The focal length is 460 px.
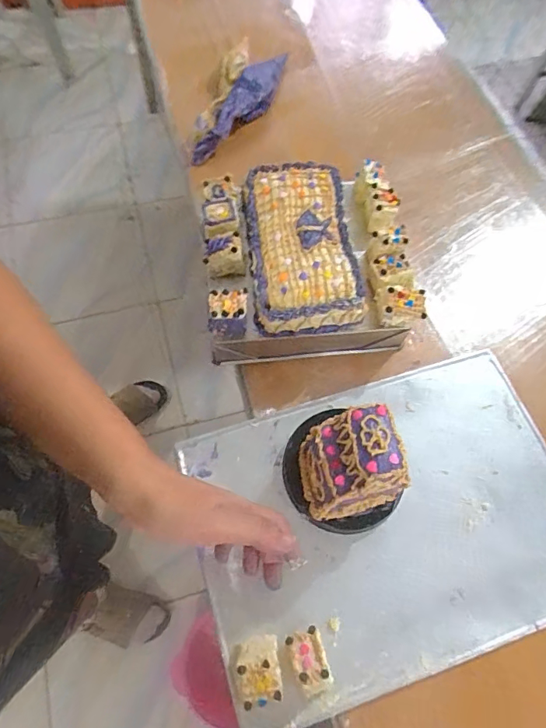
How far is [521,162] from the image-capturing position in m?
0.604

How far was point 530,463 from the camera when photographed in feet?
1.482

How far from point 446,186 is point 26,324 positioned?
0.525 metres

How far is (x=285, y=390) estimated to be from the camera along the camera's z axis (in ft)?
1.601

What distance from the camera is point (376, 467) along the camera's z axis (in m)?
0.344

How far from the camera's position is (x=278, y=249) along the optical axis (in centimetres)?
45.0

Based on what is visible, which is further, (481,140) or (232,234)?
(481,140)

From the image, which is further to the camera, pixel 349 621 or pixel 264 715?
pixel 349 621

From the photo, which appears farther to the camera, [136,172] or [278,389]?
[136,172]

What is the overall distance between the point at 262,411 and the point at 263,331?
8.3cm

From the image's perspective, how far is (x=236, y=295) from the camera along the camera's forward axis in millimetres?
428

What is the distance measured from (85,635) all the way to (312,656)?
855 millimetres

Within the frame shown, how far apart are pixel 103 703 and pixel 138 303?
3.268ft

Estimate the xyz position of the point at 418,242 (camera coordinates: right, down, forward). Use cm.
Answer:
(17.8, -15.0, 56.6)

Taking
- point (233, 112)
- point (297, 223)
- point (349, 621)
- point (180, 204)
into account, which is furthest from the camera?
point (180, 204)

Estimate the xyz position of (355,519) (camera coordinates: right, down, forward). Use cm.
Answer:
(7.6, 14.4, 42.8)

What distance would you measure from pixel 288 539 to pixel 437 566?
0.617 feet

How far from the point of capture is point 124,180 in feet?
4.955

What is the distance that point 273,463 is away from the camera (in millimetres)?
449

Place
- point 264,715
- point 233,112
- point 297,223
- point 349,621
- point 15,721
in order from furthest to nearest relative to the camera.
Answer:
1. point 15,721
2. point 233,112
3. point 297,223
4. point 349,621
5. point 264,715

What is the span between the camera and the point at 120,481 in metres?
0.300

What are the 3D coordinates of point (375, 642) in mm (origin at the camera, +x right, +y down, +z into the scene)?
(87, 237, 391)

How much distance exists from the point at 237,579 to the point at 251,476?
91 millimetres
